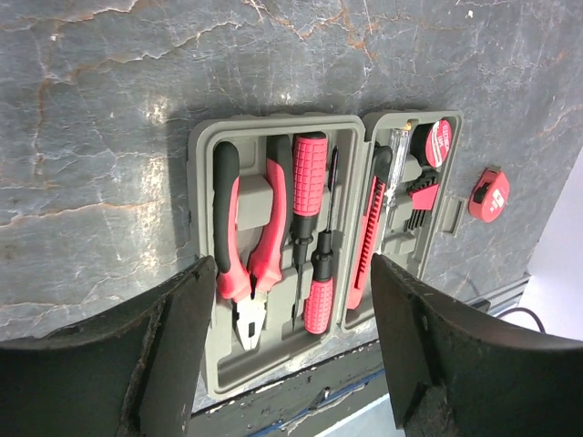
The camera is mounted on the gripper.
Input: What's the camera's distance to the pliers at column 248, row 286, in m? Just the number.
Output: 0.237
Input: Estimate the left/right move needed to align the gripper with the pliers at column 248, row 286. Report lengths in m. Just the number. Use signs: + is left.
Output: +0.030
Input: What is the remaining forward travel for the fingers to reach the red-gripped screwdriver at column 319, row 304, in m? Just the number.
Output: 0.055
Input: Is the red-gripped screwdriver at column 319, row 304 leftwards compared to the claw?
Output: No.
